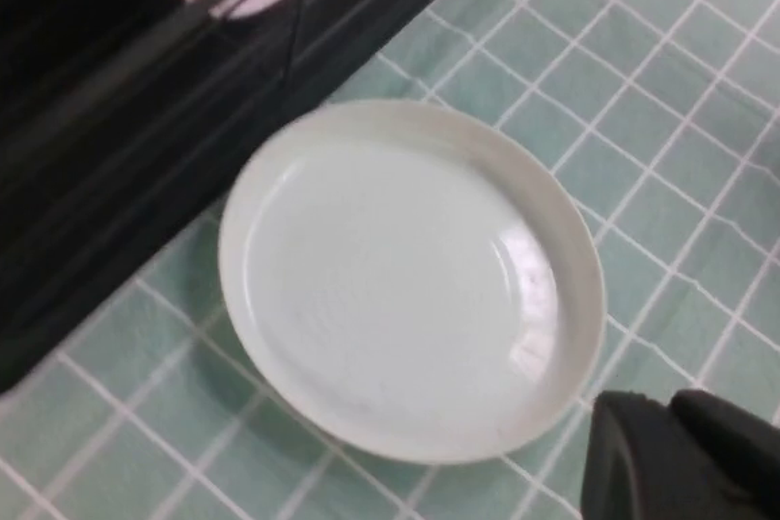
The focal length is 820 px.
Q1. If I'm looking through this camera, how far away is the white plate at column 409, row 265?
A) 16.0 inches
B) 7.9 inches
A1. A

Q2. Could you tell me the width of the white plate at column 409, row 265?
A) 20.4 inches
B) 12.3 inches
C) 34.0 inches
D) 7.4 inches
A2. D

